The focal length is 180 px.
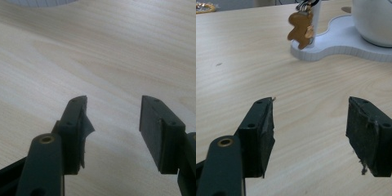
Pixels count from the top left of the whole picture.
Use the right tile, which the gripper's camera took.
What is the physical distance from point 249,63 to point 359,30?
199 mm

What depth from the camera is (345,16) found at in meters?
0.396

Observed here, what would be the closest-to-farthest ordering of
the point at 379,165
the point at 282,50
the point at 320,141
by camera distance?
the point at 379,165
the point at 320,141
the point at 282,50

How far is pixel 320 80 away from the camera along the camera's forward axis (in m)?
0.253

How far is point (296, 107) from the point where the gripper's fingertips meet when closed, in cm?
10.2

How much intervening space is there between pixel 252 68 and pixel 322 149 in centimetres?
15.5

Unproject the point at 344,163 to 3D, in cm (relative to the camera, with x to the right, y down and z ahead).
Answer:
(4.8, 6.3, 16.9)

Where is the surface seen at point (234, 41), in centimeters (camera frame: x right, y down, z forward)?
(-10.3, -9.8, 31.0)

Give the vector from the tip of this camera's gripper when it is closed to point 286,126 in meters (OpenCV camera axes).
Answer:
(-0.020, 0.023, 0.081)

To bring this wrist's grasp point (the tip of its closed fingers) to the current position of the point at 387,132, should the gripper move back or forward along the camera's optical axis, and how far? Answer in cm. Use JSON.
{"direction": "back", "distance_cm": 4.6}

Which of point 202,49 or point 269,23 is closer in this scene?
point 202,49

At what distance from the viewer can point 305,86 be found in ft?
0.790

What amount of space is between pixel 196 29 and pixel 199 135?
24.0cm

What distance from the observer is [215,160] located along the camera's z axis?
2.28 inches

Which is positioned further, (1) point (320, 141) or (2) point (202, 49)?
(2) point (202, 49)

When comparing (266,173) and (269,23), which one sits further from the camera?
(269,23)

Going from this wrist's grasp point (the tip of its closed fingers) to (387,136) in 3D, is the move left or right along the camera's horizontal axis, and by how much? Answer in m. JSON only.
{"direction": "right", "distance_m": 0.025}

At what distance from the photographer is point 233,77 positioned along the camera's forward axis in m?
0.244

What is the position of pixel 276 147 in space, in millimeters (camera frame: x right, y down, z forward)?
(-17, 49, 176)

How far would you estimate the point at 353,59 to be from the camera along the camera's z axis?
298 millimetres

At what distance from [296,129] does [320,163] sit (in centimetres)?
4.4

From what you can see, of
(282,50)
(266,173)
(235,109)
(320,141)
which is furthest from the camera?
(282,50)

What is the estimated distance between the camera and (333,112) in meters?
0.213

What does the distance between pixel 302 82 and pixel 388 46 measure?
17.1 centimetres

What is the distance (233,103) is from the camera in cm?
21.2

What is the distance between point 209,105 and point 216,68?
0.073 m

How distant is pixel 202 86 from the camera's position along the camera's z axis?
227 millimetres
